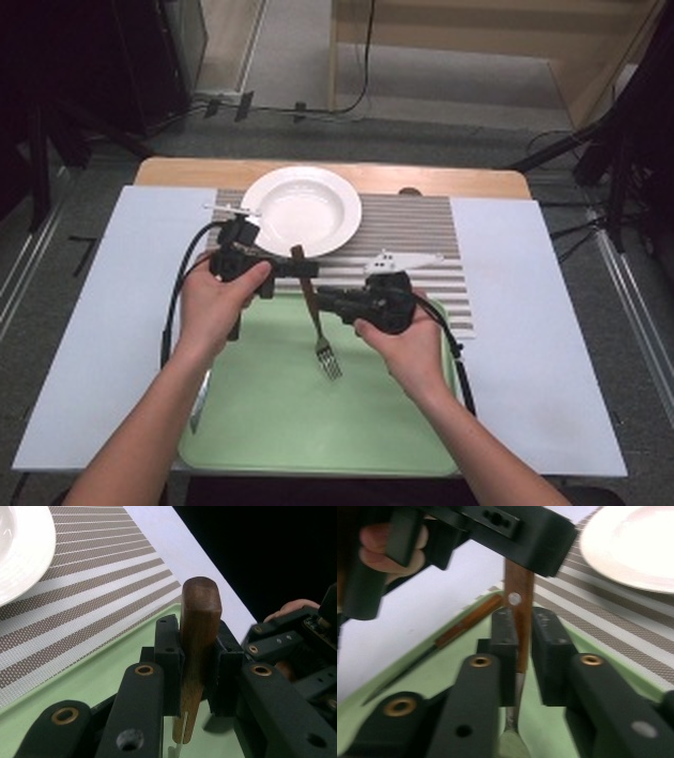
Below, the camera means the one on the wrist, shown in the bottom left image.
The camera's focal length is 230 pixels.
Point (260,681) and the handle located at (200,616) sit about 0.03m from each other.
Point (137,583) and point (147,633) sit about 0.08m from each other.
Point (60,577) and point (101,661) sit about 0.10m from each other.
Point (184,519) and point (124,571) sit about 0.37m from each other.
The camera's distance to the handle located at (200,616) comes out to 0.08m.
